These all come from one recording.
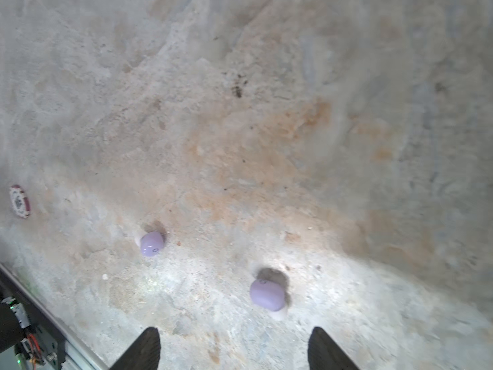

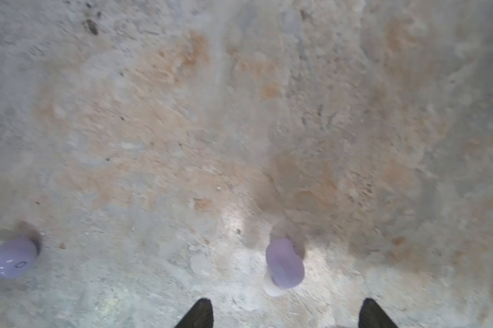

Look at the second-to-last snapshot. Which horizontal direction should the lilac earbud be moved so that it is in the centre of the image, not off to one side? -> right
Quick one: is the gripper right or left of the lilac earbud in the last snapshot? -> right
